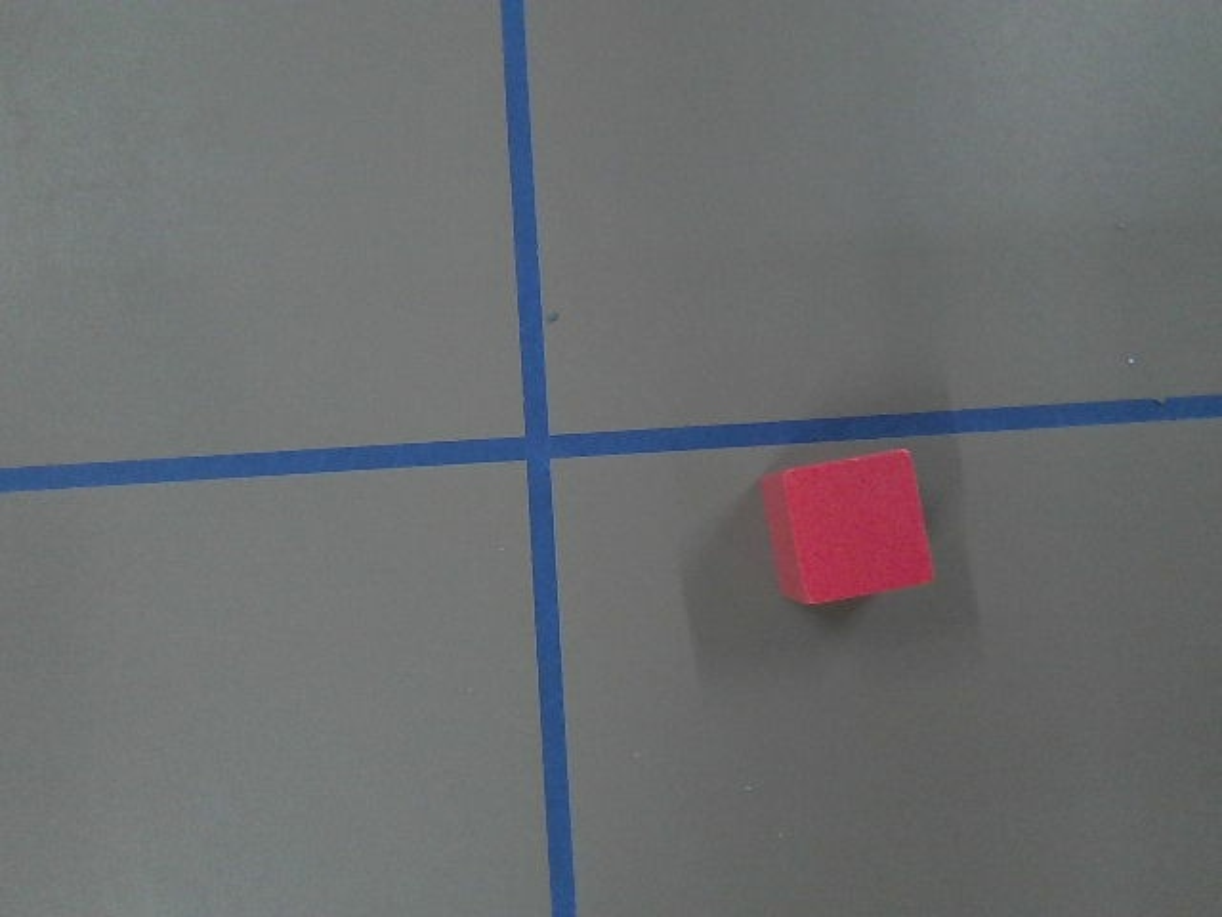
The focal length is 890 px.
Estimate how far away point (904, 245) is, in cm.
38.7
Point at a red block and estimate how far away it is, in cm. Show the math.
Location: (846, 520)
Edge pixels: (836, 460), (859, 594)
Size in pixels = √((859 − 836)² + (594 − 460)²) = 136 px
Real size ≈ 5.0 cm
Distance = focal length × real size ÷ size in pixels = 890 × 5.0 ÷ 136 = 32.7 cm
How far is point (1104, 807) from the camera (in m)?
0.372
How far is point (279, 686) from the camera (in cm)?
37.0
